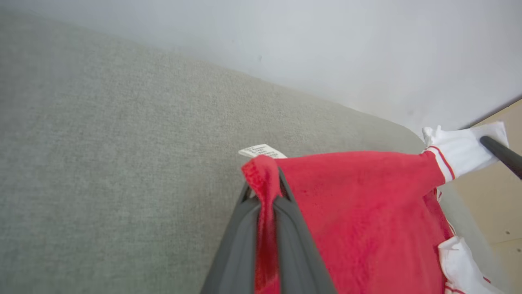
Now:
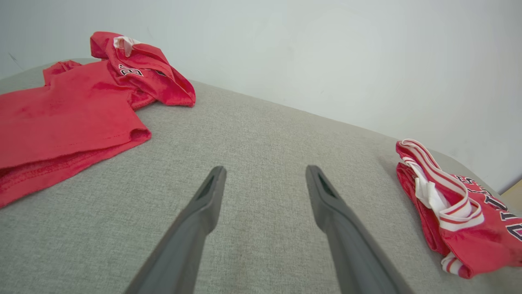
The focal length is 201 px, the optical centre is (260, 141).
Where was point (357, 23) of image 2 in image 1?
out of view
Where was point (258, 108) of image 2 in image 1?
[180, 124]
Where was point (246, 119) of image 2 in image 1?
[143, 177]
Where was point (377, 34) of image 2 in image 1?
out of view
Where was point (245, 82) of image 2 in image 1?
[182, 18]
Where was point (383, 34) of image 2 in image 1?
out of view
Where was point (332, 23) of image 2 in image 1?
out of view
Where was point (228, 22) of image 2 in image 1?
out of view
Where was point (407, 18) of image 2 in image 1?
out of view
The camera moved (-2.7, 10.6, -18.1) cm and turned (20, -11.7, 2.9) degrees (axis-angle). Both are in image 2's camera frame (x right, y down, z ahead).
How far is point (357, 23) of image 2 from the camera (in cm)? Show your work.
In image 1: out of view, so can't triangulate
Depth by eye ≈ 56.6 cm
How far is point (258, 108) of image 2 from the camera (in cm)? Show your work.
In image 1: (180, 124)
Lens distortion: small
Without the rotation = (180, 124) rotated by (-20, 11.7, -2.9) degrees = (224, 198)
Shift in y = 198 − 108 = 90 px
Pixels from centre = 198 − 141 = 57 px
Depth = (focal length × move down − pixels from centre × move ahead) / shift = (201 × 10.6 − 57 × (-18.1)) / 90 = (2130.6 − (-1031.7)) / 90 = 3162.3 / 90 = 35.1 cm
